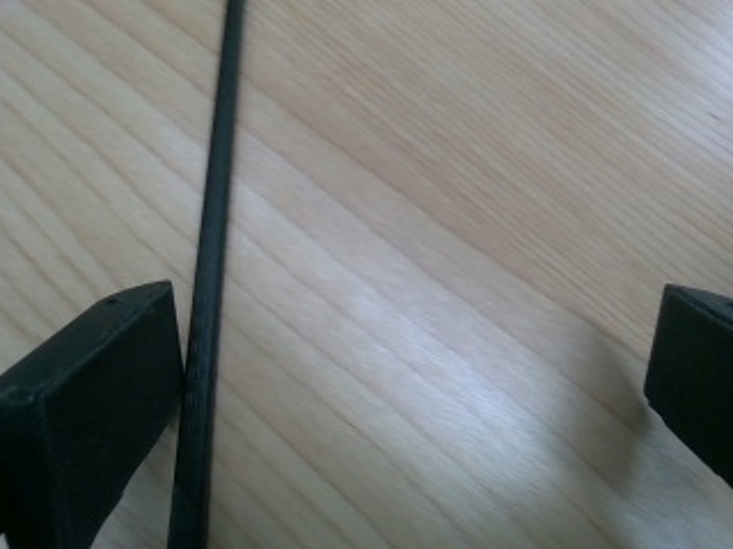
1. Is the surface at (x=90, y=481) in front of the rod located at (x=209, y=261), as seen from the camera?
Yep.
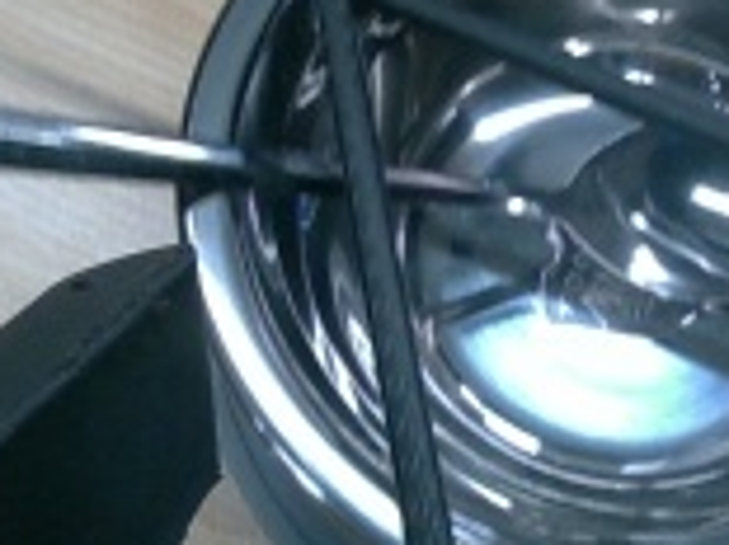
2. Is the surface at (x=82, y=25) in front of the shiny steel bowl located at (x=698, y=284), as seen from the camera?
Nope.
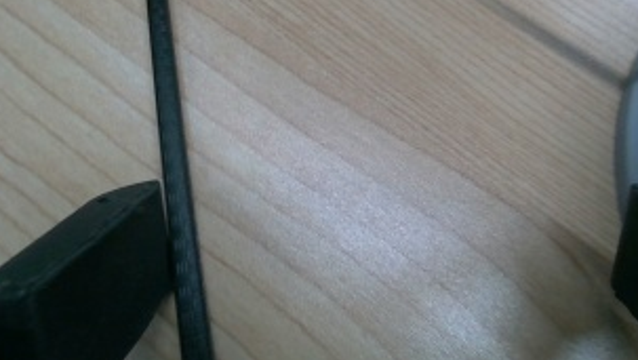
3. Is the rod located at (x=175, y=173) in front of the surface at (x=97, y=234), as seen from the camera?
Nope.
